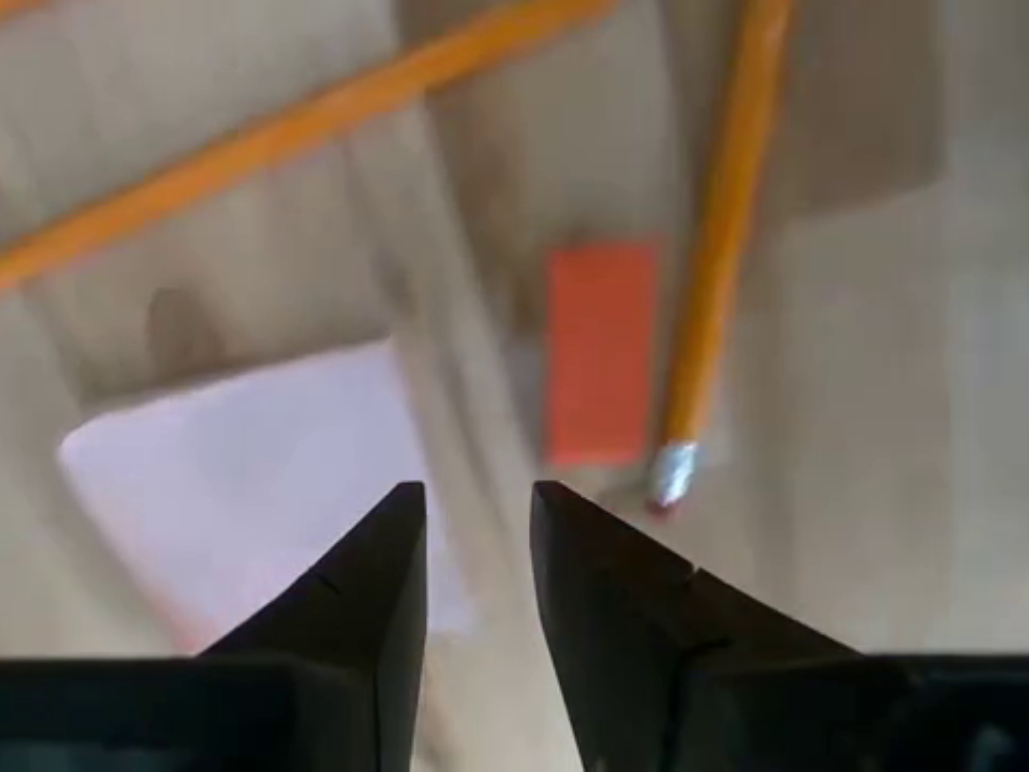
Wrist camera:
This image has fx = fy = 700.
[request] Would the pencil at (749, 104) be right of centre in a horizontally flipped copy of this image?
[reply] no
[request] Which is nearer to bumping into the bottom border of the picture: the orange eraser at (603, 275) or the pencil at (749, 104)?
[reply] the orange eraser
